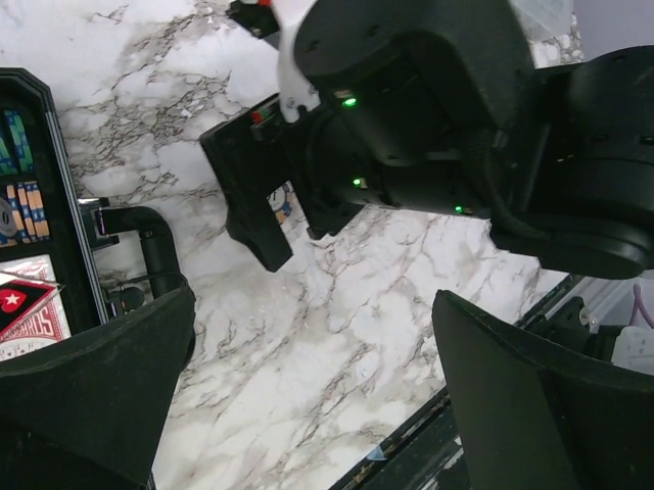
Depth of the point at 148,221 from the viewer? about 306 mm
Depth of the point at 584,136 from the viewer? about 150 mm
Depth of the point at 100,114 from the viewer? about 308 mm
